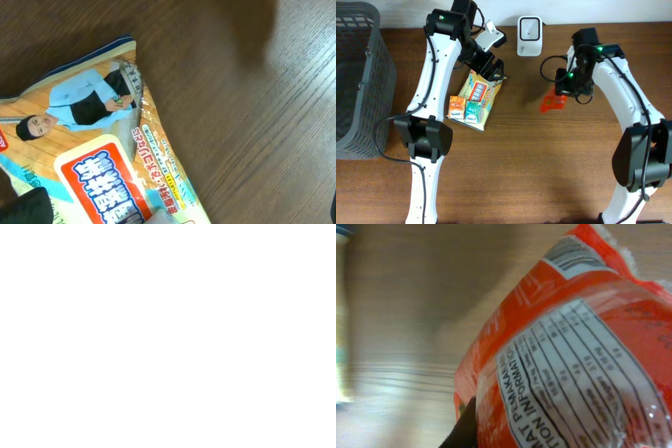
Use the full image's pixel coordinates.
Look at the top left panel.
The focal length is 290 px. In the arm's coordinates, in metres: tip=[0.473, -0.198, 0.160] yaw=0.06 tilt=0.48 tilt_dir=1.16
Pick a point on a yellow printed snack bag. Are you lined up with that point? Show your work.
Yellow printed snack bag: at (88, 153)
Spot straight below the gripper: (154, 138)
Offset right in the picture ≈ -0.049 m
Offset up in the picture ≈ -0.009 m
Picture right, in the arm's axes = (cos(yaw), sin(yaw)) = (cos(0.06), sin(0.06)) = (0.998, 0.060)
Picture up, in the arm's axes = (-sin(yaw), cos(yaw)) = (-0.060, 0.998)
Move = offset right × picture right + offset up × picture up = -0.049 × (0.998, 0.060) + (-0.009) × (-0.060, 0.998) = (-0.048, -0.012) m
Goal = tip + move = (0.473, -0.198) + (-0.048, -0.012) = (0.425, -0.210) m
Length of the move = √((-0.048)² + (-0.012)²) = 0.049 m
Lined up (within 0.02 m)? 0.049 ≥ 0.02, so no
